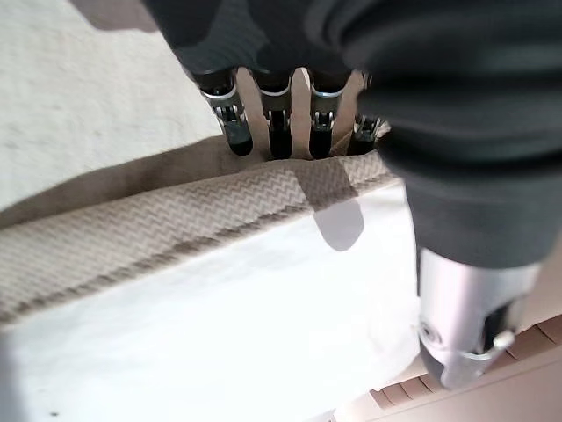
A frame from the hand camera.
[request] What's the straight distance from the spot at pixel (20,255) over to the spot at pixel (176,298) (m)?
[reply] Around 0.050m, point to point.
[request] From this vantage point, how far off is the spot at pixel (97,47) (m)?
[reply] That's 0.114m.
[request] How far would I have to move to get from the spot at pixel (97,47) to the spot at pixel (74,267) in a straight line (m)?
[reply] I'd say 0.091m.
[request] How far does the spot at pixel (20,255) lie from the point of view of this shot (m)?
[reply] Approximately 0.088m.
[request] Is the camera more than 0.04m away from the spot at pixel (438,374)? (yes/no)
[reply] yes
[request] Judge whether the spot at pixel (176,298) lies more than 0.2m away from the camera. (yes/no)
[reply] no
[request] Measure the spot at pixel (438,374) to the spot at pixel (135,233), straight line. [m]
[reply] That's roughly 0.112m.
